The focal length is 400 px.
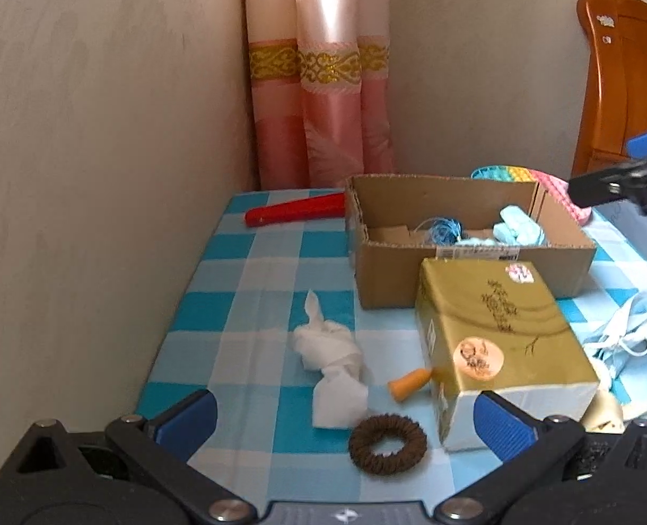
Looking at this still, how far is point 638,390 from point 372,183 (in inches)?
12.92

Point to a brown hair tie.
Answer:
[387,445]

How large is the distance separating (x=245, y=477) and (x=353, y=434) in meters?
0.072

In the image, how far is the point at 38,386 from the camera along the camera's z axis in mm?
157

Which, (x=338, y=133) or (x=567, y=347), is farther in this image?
(x=338, y=133)

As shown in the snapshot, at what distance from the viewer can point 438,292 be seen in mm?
259

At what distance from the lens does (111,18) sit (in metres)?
0.208

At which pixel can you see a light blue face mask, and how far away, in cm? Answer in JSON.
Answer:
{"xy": [517, 225], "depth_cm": 38.3}

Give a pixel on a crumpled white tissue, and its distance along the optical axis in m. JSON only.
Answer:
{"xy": [331, 361], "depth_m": 0.256}

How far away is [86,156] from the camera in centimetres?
20.8

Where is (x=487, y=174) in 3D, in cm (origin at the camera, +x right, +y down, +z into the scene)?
(26.1, -14.7, 58.9)

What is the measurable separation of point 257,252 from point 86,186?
0.233m

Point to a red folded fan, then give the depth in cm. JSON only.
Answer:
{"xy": [297, 210], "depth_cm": 48.6}

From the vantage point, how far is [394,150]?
3.921ft

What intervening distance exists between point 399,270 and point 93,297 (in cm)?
22.6

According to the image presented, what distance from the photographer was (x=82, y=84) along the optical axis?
0.192 metres

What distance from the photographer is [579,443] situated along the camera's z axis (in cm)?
7.3

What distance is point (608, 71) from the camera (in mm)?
840

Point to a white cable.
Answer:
(620, 329)

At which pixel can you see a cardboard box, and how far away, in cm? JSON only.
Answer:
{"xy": [461, 249], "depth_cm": 29.9}

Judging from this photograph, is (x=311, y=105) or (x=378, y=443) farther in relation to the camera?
(x=311, y=105)

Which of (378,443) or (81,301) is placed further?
(378,443)

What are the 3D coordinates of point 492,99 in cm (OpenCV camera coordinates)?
(51.7, -52.4, 108.1)
